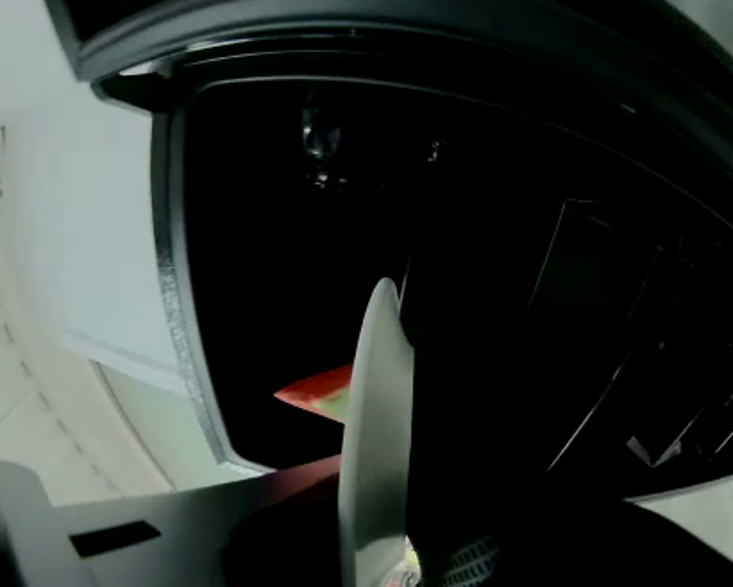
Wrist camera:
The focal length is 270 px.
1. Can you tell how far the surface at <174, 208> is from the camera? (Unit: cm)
Approximately 15.9 cm.
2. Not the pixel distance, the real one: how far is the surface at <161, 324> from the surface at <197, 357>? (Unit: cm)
Approximately 71.9 cm.
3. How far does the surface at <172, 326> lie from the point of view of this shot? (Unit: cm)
Approximately 18.6 cm.
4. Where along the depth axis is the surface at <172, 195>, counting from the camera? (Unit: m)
Approximately 0.156 m.
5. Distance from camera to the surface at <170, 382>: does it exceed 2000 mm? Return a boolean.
False
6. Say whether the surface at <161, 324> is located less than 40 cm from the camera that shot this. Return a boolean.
False
